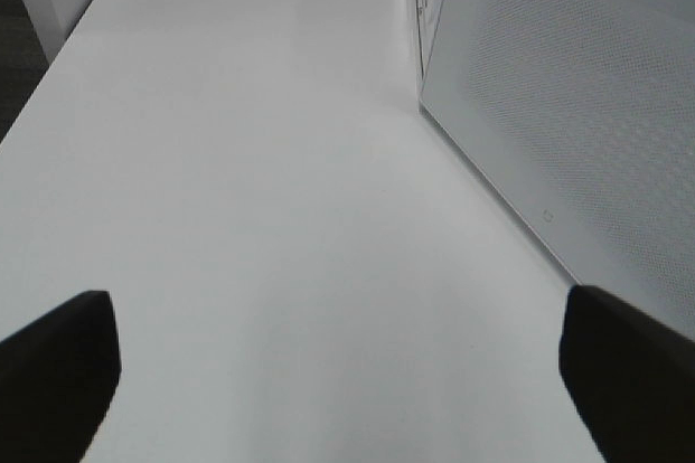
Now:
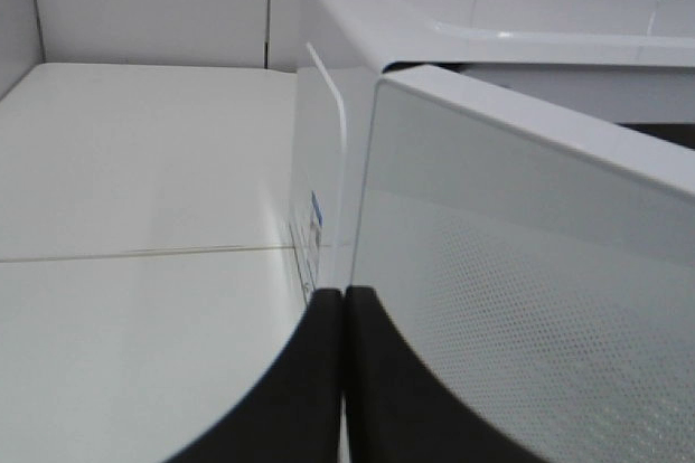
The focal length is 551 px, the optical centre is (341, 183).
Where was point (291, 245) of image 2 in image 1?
out of view
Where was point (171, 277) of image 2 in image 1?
out of view
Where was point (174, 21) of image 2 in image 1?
out of view
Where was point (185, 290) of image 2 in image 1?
[333, 5]
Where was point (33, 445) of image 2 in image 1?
[245, 71]
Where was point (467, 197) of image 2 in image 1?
out of view
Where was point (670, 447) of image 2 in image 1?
[590, 44]
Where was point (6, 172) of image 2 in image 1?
out of view
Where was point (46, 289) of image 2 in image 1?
out of view
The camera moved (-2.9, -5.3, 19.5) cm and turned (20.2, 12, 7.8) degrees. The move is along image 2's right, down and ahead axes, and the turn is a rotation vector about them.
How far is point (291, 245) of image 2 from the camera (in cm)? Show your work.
In image 1: out of view, so can't triangulate
Estimated depth ≈ 54.5 cm
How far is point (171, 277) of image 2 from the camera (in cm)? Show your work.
In image 1: out of view, so can't triangulate
Estimated depth ≈ 48.6 cm
